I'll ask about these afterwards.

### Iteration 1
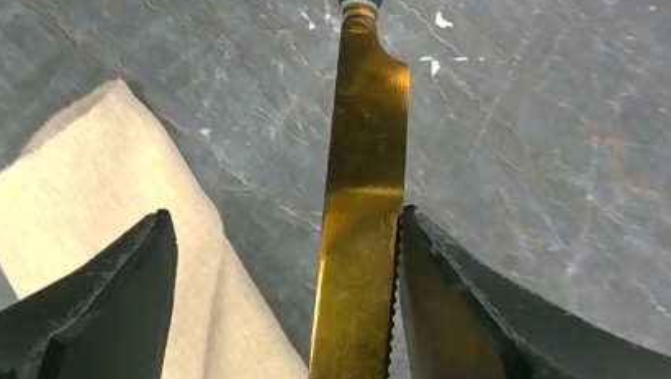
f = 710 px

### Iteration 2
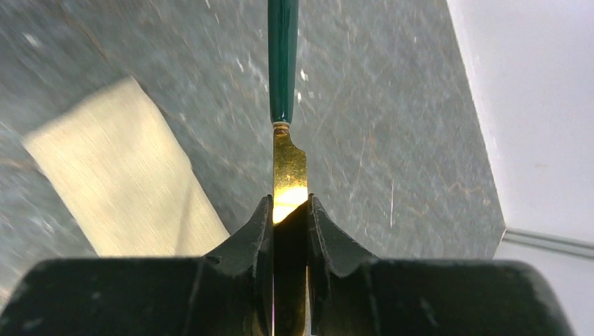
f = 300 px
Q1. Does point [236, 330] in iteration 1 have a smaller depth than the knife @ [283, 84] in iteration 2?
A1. No

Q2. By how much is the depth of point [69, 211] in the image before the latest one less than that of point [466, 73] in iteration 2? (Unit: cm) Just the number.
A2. 29.7

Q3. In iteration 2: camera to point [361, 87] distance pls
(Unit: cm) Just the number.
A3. 39.1

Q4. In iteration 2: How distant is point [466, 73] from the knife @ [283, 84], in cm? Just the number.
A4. 55.6

